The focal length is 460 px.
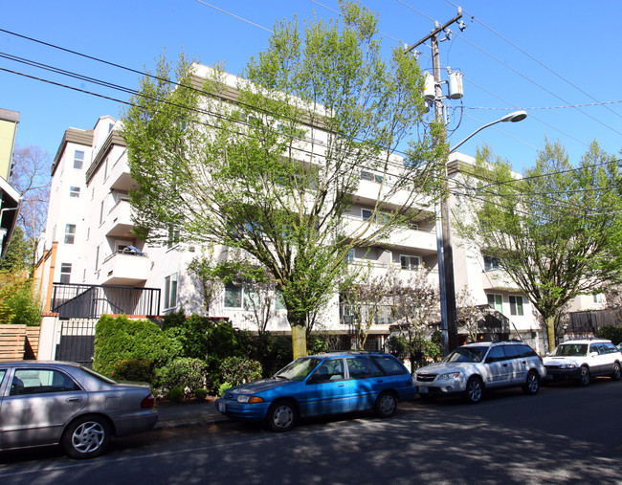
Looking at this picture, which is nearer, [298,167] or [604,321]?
[298,167]

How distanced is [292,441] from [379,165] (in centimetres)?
862

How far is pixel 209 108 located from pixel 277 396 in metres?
8.32

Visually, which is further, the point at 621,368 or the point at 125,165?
the point at 125,165

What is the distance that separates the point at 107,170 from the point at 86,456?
23449mm

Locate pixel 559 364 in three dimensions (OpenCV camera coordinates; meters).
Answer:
(9.26, 4.57, 17.25)

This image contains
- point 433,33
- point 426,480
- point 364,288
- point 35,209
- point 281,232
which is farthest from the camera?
point 35,209

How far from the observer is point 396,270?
22.3 metres

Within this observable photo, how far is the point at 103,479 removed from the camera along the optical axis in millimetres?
6215

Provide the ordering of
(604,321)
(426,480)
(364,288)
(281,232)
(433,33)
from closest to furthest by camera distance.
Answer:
1. (426,480)
2. (281,232)
3. (433,33)
4. (364,288)
5. (604,321)

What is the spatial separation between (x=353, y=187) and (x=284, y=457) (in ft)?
29.0

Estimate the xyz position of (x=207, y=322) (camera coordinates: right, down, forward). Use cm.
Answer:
(-345, 267, 1538)

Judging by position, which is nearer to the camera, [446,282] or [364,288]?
[446,282]

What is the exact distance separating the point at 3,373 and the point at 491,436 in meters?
8.29

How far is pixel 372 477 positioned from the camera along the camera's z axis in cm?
606

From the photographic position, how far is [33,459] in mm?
7379

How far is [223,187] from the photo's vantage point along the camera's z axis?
43.3ft

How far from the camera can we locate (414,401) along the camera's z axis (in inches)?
550

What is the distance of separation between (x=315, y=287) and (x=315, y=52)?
6.51 meters

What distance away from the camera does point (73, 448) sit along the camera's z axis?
23.8 ft

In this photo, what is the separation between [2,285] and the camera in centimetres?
1505

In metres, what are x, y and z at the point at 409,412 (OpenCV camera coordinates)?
(2.49, 4.32, 11.74)

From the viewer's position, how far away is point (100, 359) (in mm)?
13312
